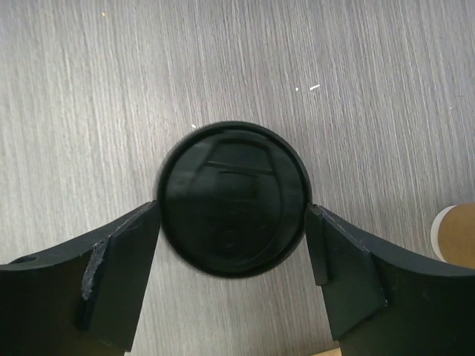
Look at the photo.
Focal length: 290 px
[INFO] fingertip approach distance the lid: 1.1 cm.
